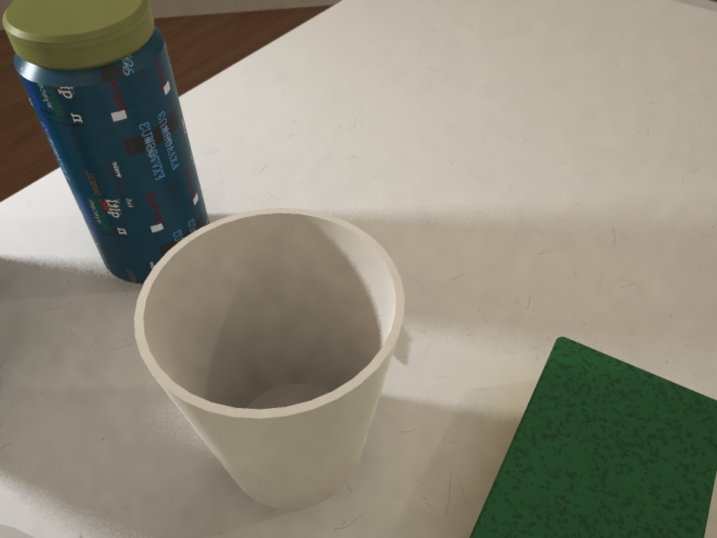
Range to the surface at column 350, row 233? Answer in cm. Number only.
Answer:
23.1
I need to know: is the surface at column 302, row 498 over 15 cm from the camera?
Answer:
yes
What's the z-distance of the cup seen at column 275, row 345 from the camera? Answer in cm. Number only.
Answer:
28.3
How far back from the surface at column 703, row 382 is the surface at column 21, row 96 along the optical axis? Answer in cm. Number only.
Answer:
179.6
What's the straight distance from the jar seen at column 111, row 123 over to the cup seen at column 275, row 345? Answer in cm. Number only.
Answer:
12.3
